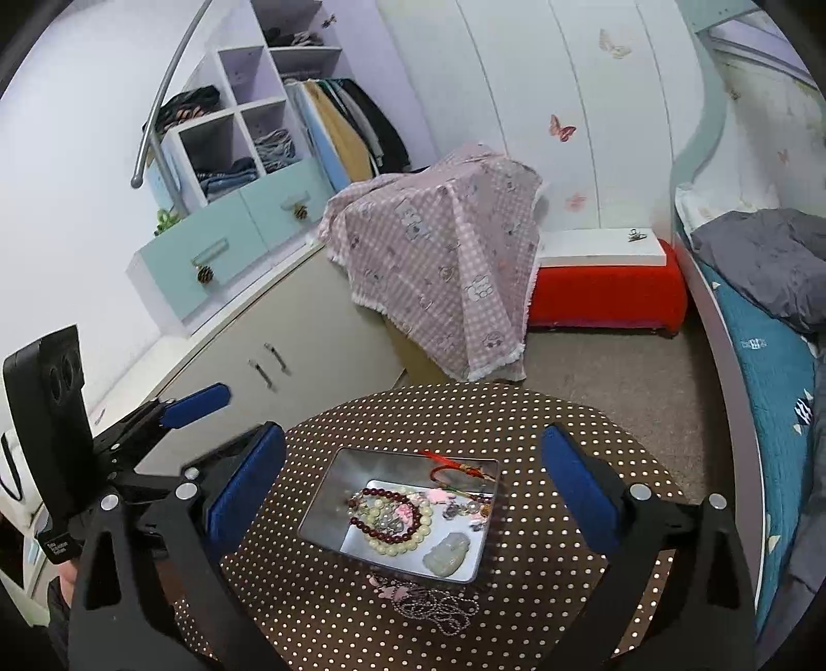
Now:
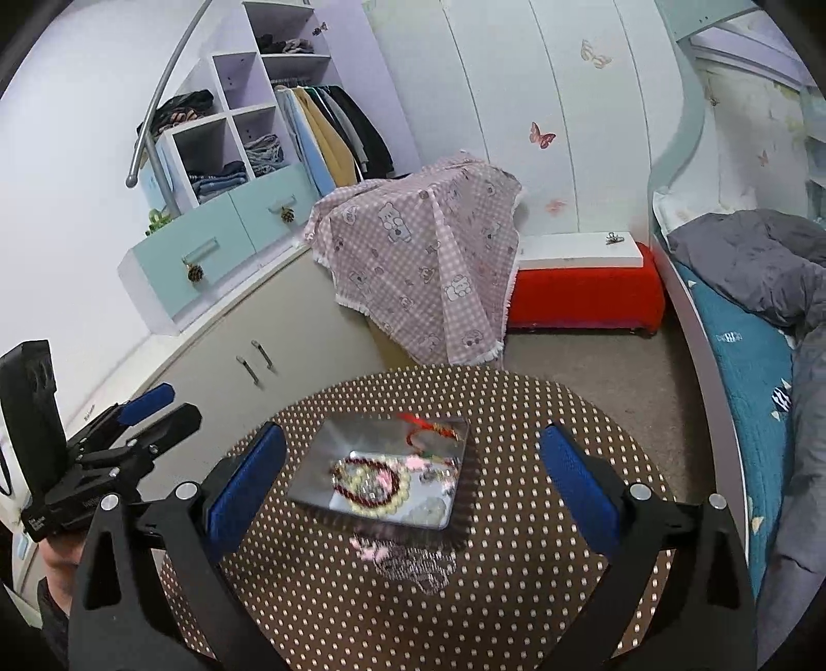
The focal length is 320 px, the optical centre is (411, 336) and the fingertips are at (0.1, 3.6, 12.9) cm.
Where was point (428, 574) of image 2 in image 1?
[448, 615]
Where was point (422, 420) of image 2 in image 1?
[446, 455]
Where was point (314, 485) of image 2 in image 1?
[328, 514]
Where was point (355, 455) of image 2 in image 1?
[373, 485]
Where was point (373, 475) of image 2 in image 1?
[392, 508]
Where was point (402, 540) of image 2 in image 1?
[422, 581]
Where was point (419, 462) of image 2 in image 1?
[443, 494]
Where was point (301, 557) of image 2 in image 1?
[315, 589]
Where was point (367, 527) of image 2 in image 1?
[385, 569]
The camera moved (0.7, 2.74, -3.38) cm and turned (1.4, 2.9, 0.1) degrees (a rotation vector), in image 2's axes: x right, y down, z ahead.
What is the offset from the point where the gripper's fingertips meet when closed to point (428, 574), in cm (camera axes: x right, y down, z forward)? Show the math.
Match in image 1: (448, 615)
Lens distortion: too large to triangulate
Depth by eye ≈ 20.1 cm
Right of the camera ≈ 1.3 cm
Down from the camera ≈ 18.8 cm
Offset = (right, down, depth) − fingertips = (1.3, 18.8, 20.1) − (0.1, 3.6, 12.9) = (1.2, 15.2, 7.2) cm
Between the fingers? no
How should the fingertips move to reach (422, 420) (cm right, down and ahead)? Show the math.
Match in image 1: (446, 455)
Lens distortion: too large to triangulate
Depth by eye ≈ 25.5 cm
Right of the camera ≈ 0.9 cm
Down from the camera ≈ 6.9 cm
Offset = (right, down, depth) − fingertips = (0.9, 6.9, 25.5) − (0.1, 3.6, 12.9) = (0.8, 3.3, 12.6) cm
Between the fingers? no
